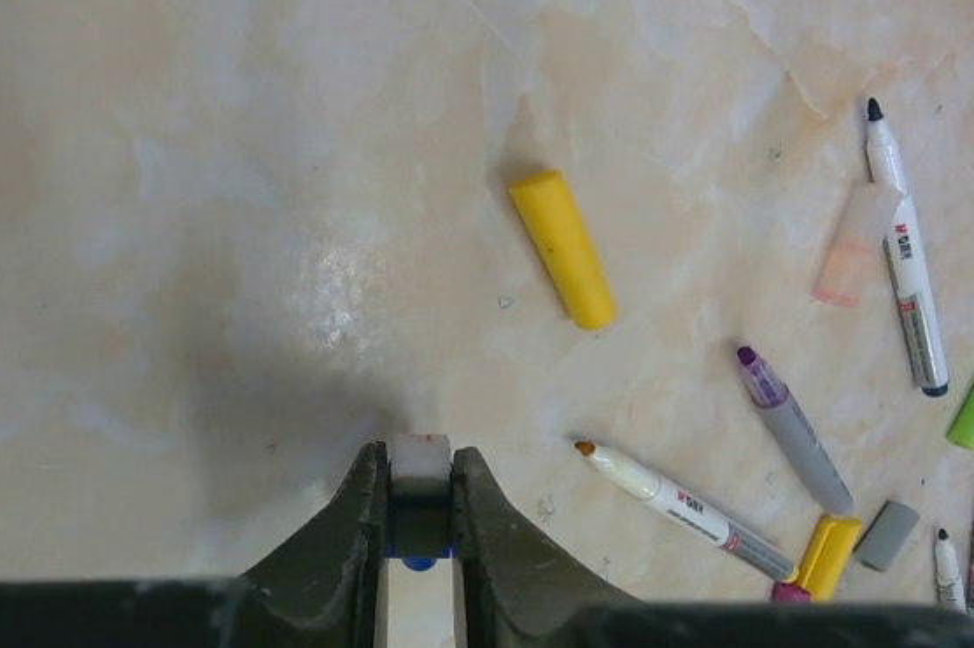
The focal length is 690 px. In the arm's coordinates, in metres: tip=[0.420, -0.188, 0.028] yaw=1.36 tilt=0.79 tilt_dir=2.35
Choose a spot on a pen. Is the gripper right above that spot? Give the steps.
Pen: pixel (906, 258)
Going straight down, the gripper lands at: (401, 448)
Error right in the image: about 0.191 m
Error up in the image: about 0.038 m
Image right, in the arm's axes = (cos(yaw), sin(yaw)) = (cos(1.36), sin(1.36)) = (0.209, 0.978)
Image up, in the arm's axes = (-sin(yaw), cos(yaw)) = (-0.978, 0.209)
Move = error right * image right + error up * image up = 0.191 * (0.209, 0.978) + 0.038 * (-0.978, 0.209) = (0.003, 0.195) m
Target = tip + move = (0.420, -0.188) + (0.003, 0.195) = (0.423, 0.007) m
Distance to move = sqrt(0.003^2 + 0.195^2) = 0.195 m
Lined up (within 0.02 m)? 0.195 >= 0.02, so no
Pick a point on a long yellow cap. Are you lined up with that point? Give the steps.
Long yellow cap: pixel (543, 197)
Going straight down, the gripper lands at: (401, 448)
Error right in the image: about 0.029 m
Error up in the image: about 0.056 m
Image right, in the arm's axes = (cos(yaw), sin(yaw)) = (cos(1.36), sin(1.36)) = (0.209, 0.978)
Image up, in the arm's axes = (-sin(yaw), cos(yaw)) = (-0.978, 0.209)
Move = error right * image right + error up * image up = 0.029 * (0.209, 0.978) + 0.056 * (-0.978, 0.209) = (-0.049, 0.040) m
Target = tip + move = (0.420, -0.188) + (-0.049, 0.040) = (0.371, -0.148) m
Distance to move = sqrt((-0.049)^2 + 0.040^2) = 0.063 m
Lined up (within 0.02 m)? 0.063 >= 0.02, so no
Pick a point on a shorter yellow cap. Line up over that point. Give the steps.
Shorter yellow cap: pixel (836, 535)
Going straight down, the gripper lands at: (401, 448)
Error right in the image: about 0.188 m
Error up in the image: about -0.068 m
Image right, in the arm's axes = (cos(yaw), sin(yaw)) = (cos(1.36), sin(1.36)) = (0.209, 0.978)
Image up, in the arm's axes = (-sin(yaw), cos(yaw)) = (-0.978, 0.209)
Move = error right * image right + error up * image up = 0.188 * (0.209, 0.978) + (-0.068) * (-0.978, 0.209) = (0.106, 0.170) m
Target = tip + move = (0.420, -0.188) + (0.106, 0.170) = (0.526, -0.018) m
Distance to move = sqrt(0.106^2 + 0.170^2) = 0.200 m
Lined up already (within 0.02 m)? 0.200 >= 0.02, so no
